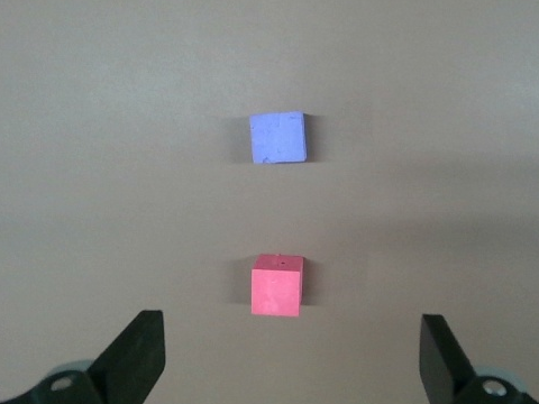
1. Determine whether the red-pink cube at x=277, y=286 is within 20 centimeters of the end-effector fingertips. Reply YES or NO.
NO.
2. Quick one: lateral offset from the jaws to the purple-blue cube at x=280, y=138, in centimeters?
left 3.8
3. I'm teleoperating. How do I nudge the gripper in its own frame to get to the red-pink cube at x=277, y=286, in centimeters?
left 4.3; down 11.0; forward 36.7
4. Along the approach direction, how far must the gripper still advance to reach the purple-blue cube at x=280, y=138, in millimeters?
359
